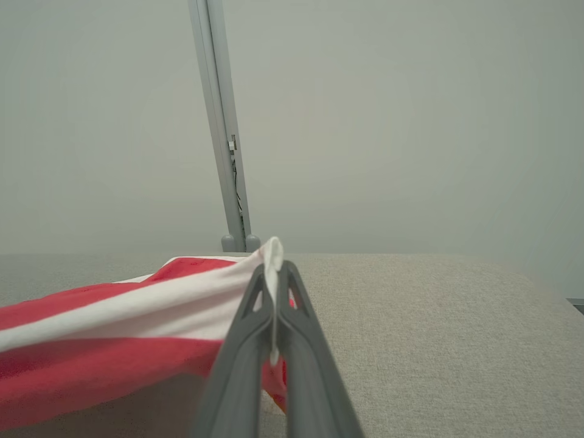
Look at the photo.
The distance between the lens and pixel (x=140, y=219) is 32.9 inches.
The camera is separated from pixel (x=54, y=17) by 25.3 inches.
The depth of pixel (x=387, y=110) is 26.0 inches.
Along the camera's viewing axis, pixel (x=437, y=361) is 10.3 inches out.
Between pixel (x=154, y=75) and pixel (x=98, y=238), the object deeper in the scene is pixel (x=98, y=238).
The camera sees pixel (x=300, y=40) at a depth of 24.7 inches.
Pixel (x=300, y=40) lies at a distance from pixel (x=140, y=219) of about 24.1 inches.
